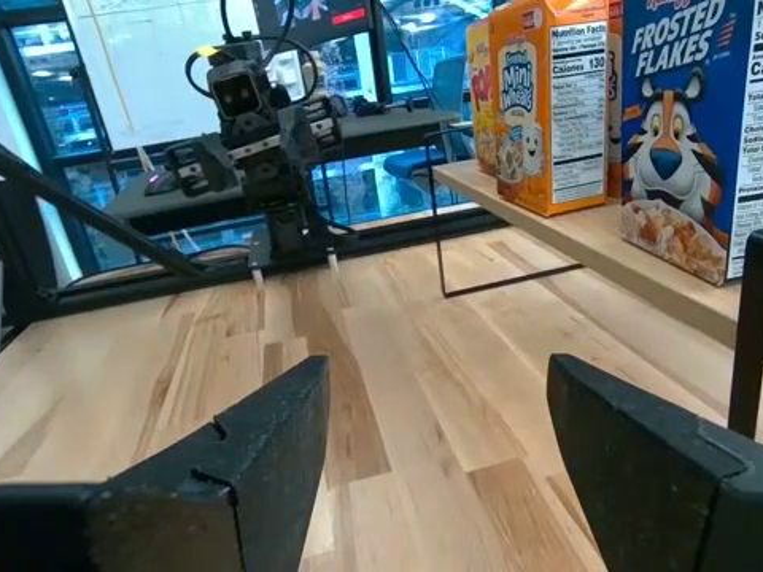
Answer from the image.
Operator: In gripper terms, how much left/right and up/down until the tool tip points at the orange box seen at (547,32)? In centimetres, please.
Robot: 7.0 to the right, 8.6 up
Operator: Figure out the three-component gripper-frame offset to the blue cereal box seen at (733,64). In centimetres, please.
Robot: 10.3 to the right, 6.5 up, 9.2 forward
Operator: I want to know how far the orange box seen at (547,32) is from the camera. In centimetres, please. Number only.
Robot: 27.3
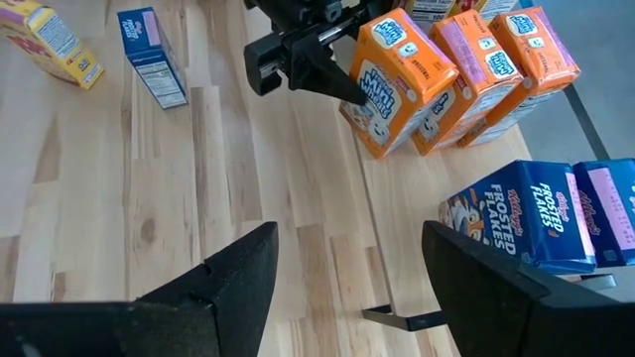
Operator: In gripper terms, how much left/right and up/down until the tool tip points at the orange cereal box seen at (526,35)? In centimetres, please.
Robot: 15.2 to the right, 7.4 up
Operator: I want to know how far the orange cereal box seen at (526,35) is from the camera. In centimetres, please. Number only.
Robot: 25.7
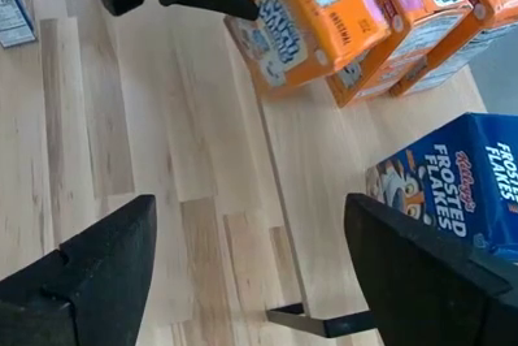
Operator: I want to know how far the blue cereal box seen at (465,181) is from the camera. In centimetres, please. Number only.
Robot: 21.9
